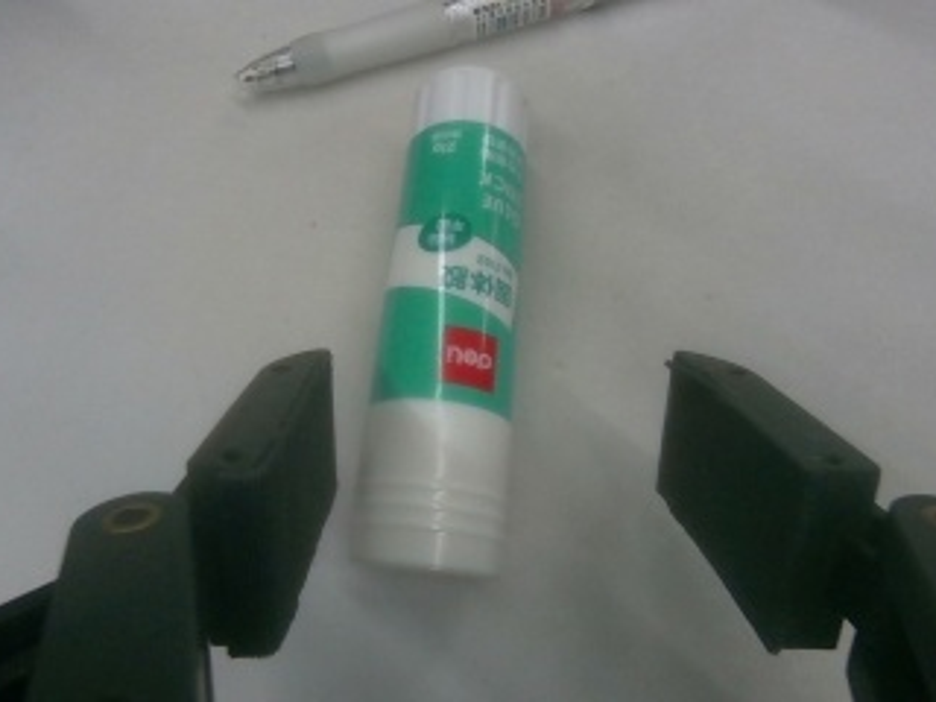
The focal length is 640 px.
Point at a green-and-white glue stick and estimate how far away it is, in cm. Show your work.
Location: (448, 308)
Endpoints: (384, 312), (512, 325)
Apparent size = √((512 - 384)² + (325 - 312)²) = 129 px
Real size ≈ 2.2 cm
Depth = focal length · real size / apparent size = 640 · 2.2 / 129 = 10.9 cm
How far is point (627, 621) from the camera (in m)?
0.111
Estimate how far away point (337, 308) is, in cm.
13.7
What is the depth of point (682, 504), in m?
0.090
